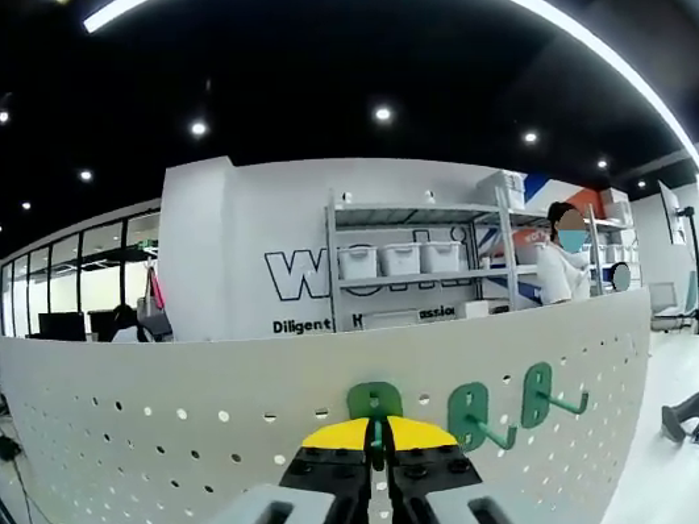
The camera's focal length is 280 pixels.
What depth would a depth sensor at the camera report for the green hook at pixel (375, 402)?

0.11 meters

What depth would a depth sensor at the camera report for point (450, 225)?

2.75 meters

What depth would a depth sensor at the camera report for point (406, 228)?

2.70 meters

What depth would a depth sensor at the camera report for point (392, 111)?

2.45 meters

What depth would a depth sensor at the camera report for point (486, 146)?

2.79 meters

